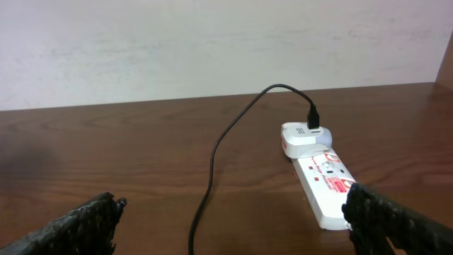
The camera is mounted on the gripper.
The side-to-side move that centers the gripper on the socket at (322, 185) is thirteen centimetres right.
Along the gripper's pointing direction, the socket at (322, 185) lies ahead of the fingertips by seventeen centimetres.
